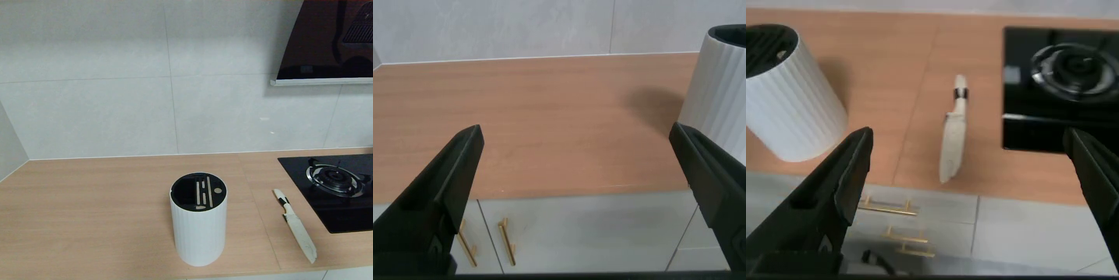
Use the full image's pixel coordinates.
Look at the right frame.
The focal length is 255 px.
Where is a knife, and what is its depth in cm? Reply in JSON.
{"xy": [954, 128], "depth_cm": 47.9}
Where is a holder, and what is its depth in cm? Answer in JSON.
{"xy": [776, 93], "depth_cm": 36.7}
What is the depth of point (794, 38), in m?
0.381
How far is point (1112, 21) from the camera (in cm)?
69.9
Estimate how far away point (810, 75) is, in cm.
40.7
